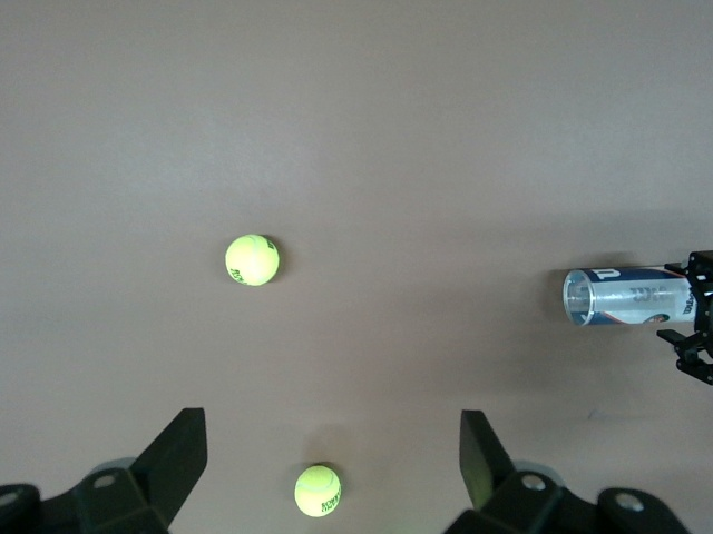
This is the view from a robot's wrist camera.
> Point to a can.
(630,297)
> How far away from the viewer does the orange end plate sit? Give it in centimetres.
There isn't an orange end plate in this view.
> For this image, determine the depth of the spot at (154,169). Give it in centimetres.
Looks like 58.9 centimeters.
